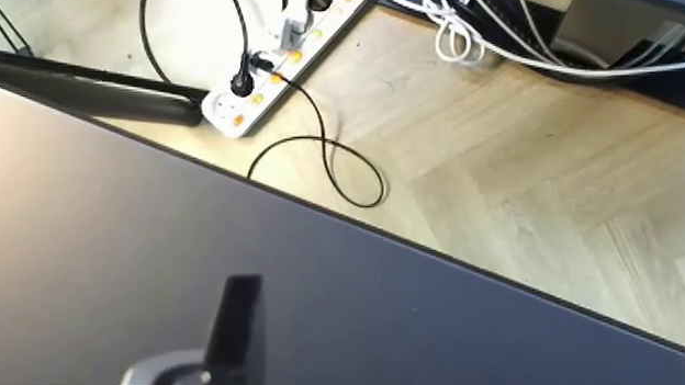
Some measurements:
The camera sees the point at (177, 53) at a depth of 1.4 m.
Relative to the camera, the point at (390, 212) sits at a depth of 1.2 m.
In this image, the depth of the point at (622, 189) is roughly 1.2 m.
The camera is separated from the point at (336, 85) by 1.3 m.
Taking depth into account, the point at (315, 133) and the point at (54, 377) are 0.8 m apart.
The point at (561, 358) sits 0.4 m from the camera.
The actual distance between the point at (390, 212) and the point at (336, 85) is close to 0.2 m.
